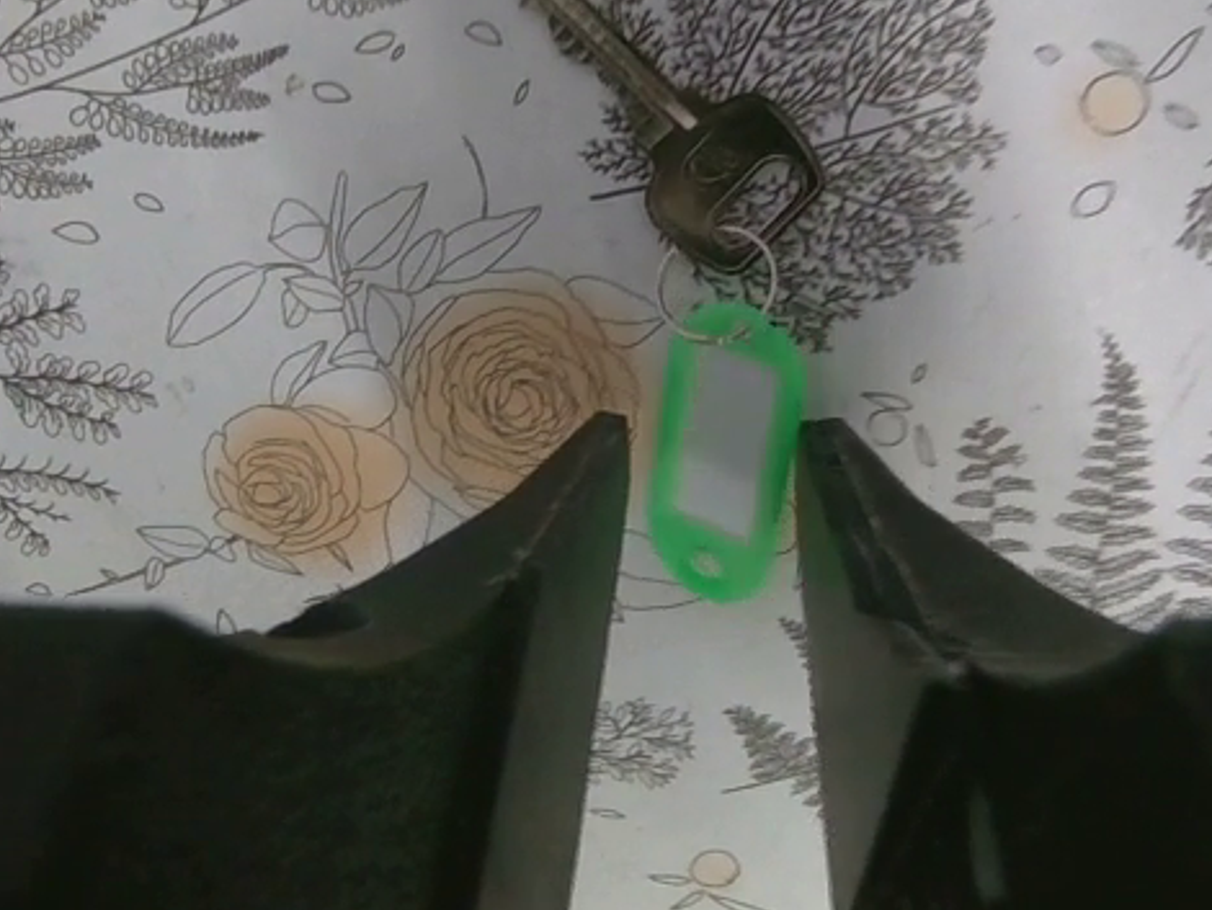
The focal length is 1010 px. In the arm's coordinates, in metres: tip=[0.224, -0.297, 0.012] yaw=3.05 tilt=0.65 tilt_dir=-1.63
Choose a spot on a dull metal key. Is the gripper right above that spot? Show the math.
Dull metal key: at (715, 150)
Where the gripper would land: (705, 442)
Error right in the picture ≈ 0.002 m
Error up in the picture ≈ 0.042 m
Picture right, in the arm's axes = (cos(yaw), sin(yaw)) = (cos(3.05), sin(3.05)) = (-0.996, 0.091)
Picture up, in the arm's axes = (-sin(yaw), cos(yaw)) = (-0.091, -0.996)
Move = error right × picture right + error up × picture up = 0.002 × (-0.996, 0.091) + 0.042 × (-0.091, -0.996) = (-0.006, -0.042) m
New position = tip + move = (0.224, -0.297) + (-0.006, -0.042) = (0.218, -0.339) m
Length of the move = √((-0.006)² + (-0.042)²) = 0.042 m
Lined up (within 0.02 m)? 0.042 ≥ 0.02, so no
